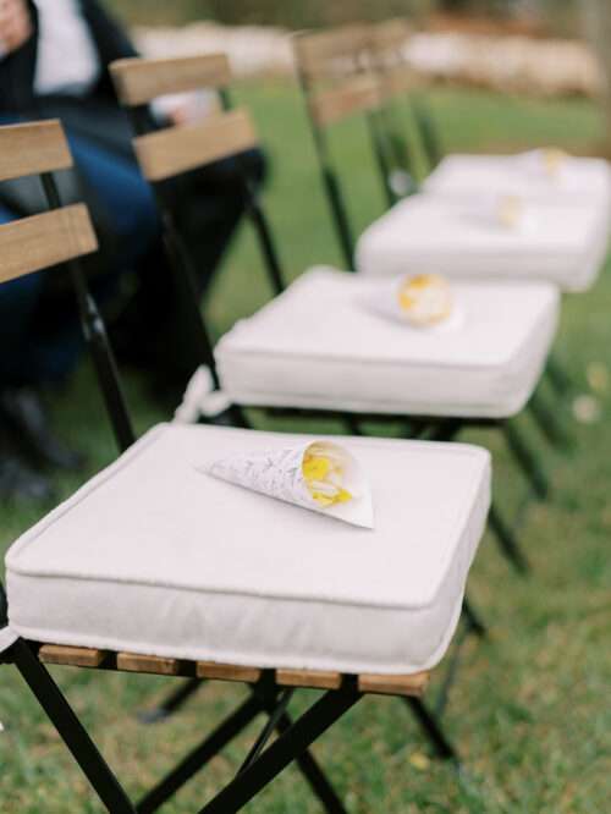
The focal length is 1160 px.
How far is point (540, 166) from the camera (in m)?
3.678
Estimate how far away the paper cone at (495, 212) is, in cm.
303.9
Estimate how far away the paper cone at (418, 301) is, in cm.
226.0
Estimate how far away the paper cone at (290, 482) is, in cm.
150.1
